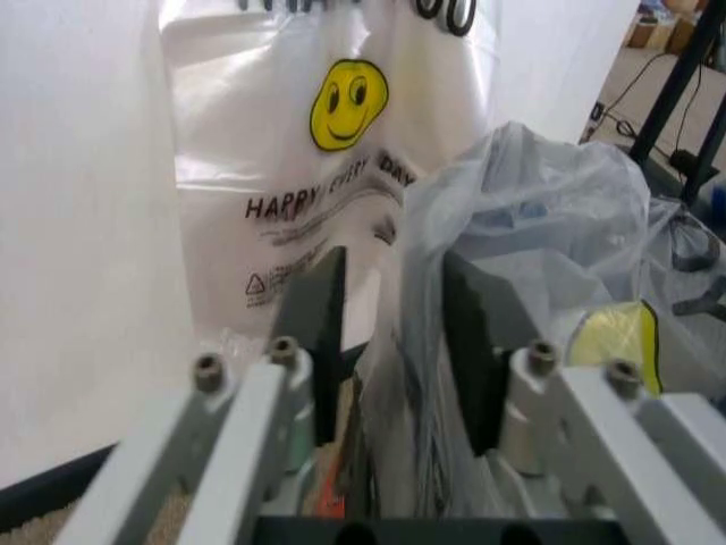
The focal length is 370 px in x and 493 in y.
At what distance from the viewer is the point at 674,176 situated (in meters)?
1.34

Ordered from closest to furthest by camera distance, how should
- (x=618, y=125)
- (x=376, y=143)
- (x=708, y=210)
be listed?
(x=376, y=143) → (x=708, y=210) → (x=618, y=125)

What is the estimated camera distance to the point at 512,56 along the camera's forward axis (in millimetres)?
457

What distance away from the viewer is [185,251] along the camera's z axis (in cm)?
30.1

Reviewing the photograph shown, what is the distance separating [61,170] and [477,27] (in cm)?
33.3

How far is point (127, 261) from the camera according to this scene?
32.7 centimetres

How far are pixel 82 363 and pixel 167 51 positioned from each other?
24.8cm

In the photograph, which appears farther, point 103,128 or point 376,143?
point 376,143

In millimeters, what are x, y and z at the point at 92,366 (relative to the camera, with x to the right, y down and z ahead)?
(-264, 67, 359)

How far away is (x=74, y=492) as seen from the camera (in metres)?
0.42

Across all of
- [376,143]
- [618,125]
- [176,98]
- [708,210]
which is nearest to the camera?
[176,98]

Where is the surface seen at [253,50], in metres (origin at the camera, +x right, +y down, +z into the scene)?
(-0.077, -0.121, 0.263)

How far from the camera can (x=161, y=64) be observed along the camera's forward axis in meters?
0.27

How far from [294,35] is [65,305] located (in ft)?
0.86

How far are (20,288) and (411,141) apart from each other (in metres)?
0.35

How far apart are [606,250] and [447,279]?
104 mm

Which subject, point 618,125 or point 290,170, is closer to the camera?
point 290,170

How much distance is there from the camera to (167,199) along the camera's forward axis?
31.8 centimetres

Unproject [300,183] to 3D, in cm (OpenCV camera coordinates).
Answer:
(-5.3, -6.1, 32.3)

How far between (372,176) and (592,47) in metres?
0.39

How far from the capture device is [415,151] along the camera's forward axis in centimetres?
37.5

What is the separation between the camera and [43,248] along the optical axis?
0.29m

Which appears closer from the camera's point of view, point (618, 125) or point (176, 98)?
point (176, 98)
